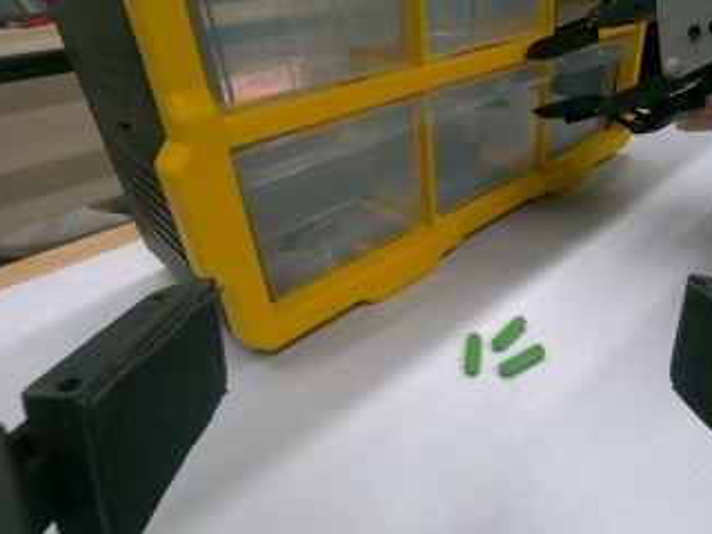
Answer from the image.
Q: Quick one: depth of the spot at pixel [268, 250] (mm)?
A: I'd say 240 mm.
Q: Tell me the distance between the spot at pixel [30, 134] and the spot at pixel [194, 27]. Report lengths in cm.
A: Looks like 120.6 cm.
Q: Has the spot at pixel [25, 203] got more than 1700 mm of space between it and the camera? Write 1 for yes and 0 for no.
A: 0
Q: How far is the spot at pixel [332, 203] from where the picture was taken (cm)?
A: I'd estimate 25.8 cm.
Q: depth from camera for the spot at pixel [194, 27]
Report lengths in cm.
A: The spot at pixel [194, 27] sits about 18.3 cm away.
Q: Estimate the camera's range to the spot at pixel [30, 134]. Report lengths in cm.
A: The depth is 115.5 cm.
